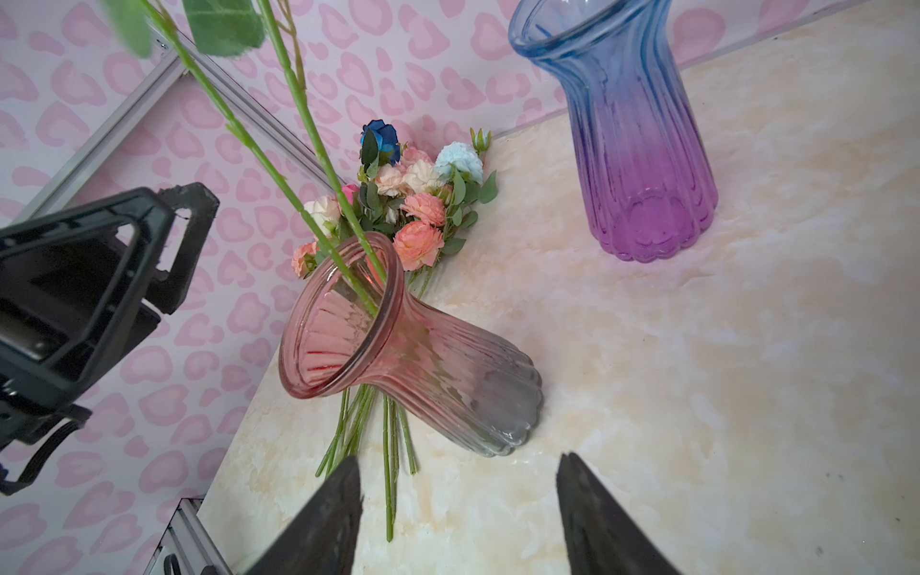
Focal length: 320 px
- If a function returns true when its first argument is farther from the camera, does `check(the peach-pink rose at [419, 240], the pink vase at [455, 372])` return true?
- yes
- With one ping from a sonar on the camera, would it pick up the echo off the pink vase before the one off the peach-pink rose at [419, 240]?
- yes
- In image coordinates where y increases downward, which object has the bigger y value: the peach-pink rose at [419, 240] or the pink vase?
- the pink vase
